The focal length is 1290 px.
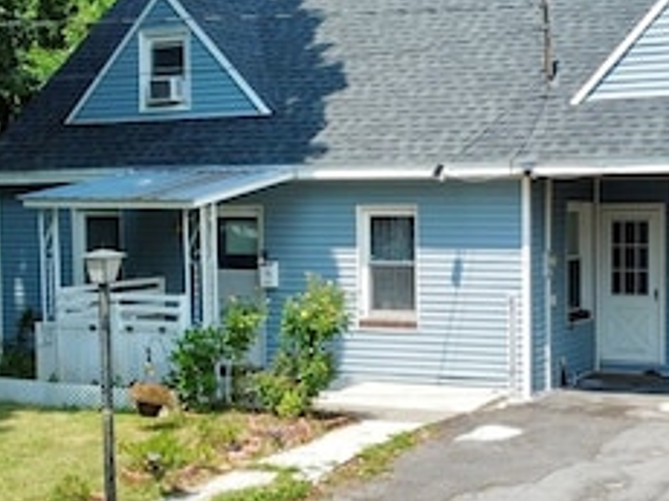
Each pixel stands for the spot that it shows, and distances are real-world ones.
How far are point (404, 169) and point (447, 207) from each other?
2.34ft

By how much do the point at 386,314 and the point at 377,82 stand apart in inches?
137

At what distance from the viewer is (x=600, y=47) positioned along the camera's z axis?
55.5 ft

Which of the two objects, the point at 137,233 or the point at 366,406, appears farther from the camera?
the point at 137,233

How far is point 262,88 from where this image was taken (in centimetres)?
1859

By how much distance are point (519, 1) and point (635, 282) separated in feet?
14.5

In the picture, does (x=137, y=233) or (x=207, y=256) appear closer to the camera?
(x=207, y=256)

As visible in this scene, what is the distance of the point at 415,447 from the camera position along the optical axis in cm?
1265

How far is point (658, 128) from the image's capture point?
15.2 meters

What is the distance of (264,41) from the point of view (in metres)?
20.0

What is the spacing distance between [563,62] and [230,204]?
4.86 m

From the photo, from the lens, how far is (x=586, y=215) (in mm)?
16955

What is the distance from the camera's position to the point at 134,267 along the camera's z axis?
18.8 meters

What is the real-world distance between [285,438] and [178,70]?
799 cm

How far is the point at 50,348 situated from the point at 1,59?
68.1 feet

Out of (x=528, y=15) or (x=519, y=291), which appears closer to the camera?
(x=519, y=291)

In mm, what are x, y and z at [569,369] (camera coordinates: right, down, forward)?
(2981, 1507, 16151)

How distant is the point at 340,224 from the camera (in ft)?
54.6

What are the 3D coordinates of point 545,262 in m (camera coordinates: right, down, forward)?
(2.58, 0.14, 15.54)

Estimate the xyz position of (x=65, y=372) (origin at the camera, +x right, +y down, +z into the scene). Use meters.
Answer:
(-3.36, 1.53, 16.47)

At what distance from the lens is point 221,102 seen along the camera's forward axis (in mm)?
18614
